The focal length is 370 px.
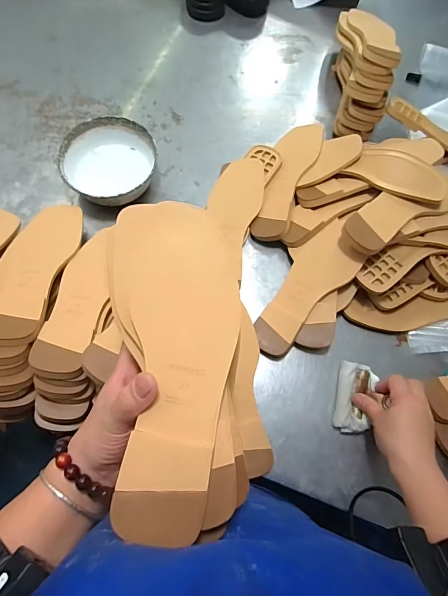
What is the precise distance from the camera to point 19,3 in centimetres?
73.0

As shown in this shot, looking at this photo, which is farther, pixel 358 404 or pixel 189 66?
pixel 189 66

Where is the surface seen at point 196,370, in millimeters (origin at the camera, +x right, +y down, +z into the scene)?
(-21, 54, 276)

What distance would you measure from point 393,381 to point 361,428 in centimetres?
7.9

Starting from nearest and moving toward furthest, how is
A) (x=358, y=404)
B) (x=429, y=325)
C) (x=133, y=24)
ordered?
(x=358, y=404) < (x=429, y=325) < (x=133, y=24)

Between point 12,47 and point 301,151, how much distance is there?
587 mm

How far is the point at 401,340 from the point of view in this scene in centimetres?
57.4

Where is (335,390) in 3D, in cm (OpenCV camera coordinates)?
(16.2, 13.5, 54.6)

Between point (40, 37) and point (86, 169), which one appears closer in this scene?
point (86, 169)

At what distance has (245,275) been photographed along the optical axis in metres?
0.598

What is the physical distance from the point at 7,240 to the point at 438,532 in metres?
0.634

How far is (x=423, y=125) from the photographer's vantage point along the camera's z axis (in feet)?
2.037

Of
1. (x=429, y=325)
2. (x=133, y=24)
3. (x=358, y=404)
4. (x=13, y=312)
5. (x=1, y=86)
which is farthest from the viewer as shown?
(x=133, y=24)

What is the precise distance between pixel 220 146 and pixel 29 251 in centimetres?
37.1

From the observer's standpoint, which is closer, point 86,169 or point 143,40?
point 86,169

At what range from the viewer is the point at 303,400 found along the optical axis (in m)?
0.537

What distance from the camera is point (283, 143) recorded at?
634 mm

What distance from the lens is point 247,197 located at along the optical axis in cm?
59.9

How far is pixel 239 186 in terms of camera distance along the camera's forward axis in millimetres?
601

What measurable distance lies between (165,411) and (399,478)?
309 millimetres

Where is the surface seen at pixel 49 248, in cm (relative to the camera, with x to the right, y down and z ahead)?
(-24.3, -7.0, 50.1)

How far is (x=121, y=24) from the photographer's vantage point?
0.728 m

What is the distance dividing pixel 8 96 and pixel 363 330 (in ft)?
2.437
